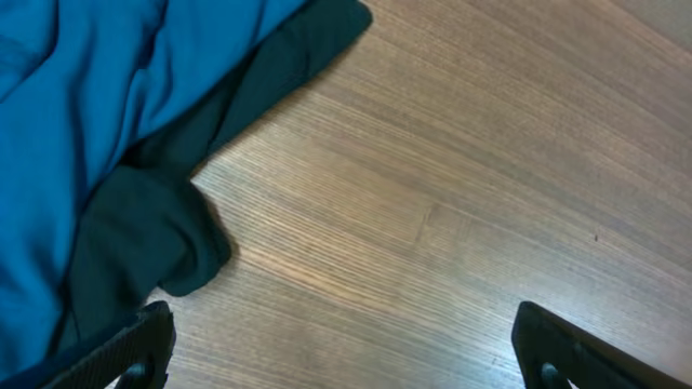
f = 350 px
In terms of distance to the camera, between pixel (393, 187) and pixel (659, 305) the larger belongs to pixel (659, 305).
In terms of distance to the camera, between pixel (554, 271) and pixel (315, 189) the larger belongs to pixel (554, 271).
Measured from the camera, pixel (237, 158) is 25.0 cm away.
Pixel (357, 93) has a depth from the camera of 27.9 cm.
